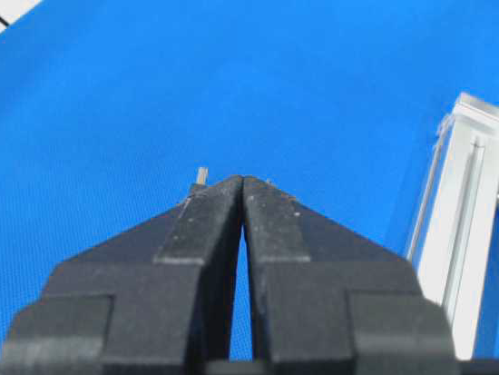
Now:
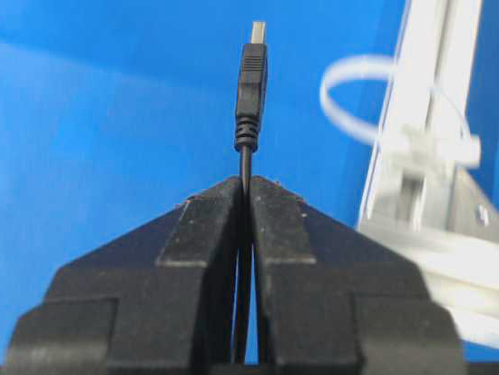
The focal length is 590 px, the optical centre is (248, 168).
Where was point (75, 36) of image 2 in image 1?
out of view
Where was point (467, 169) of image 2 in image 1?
out of view
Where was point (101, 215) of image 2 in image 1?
out of view
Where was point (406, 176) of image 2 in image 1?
out of view
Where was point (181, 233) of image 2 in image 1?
on the gripper
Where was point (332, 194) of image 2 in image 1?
out of view
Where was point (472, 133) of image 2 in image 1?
out of view
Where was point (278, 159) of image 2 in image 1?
out of view
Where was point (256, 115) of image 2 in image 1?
moved
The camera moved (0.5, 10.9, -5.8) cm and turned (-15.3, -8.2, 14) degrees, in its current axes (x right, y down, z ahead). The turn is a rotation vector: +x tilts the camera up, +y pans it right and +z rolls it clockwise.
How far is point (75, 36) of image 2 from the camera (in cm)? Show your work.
Match in image 1: out of view, so can't triangulate
Depth ≈ 28.0 cm
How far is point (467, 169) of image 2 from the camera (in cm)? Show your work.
Match in image 1: out of view, so can't triangulate
Depth ≈ 24.6 cm
